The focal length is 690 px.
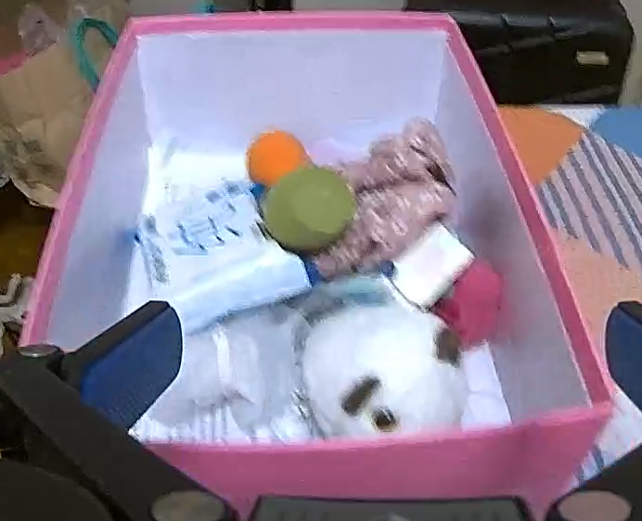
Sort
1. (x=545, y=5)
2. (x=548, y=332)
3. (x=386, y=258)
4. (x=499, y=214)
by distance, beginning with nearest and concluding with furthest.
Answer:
1. (x=548, y=332)
2. (x=386, y=258)
3. (x=499, y=214)
4. (x=545, y=5)

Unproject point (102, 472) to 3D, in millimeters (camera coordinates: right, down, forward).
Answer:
(-24, 24, 71)

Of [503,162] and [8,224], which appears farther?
[8,224]

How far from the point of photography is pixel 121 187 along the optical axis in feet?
1.252

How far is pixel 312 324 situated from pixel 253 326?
1.07 inches

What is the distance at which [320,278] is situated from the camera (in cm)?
32.8

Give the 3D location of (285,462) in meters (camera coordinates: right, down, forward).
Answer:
(-0.012, 0.064, 0.212)

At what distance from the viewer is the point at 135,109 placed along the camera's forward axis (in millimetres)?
419

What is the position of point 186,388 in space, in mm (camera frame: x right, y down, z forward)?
(-62, 60, 311)

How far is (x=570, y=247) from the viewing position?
42.5 centimetres

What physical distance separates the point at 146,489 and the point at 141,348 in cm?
6.0

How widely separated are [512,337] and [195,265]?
15.7cm

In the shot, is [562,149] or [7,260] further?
[7,260]

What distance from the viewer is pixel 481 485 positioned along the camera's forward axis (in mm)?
236

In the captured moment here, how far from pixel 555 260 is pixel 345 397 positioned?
0.328 ft

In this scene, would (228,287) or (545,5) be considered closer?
(228,287)

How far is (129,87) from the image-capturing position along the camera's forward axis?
1.305 ft

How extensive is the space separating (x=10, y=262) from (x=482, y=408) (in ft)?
3.826

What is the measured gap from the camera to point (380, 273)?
0.310m

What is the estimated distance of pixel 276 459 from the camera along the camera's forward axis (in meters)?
0.210

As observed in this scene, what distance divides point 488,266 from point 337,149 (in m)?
0.174

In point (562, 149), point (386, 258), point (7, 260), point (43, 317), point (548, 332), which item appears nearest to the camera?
point (43, 317)

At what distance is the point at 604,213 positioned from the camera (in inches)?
17.51
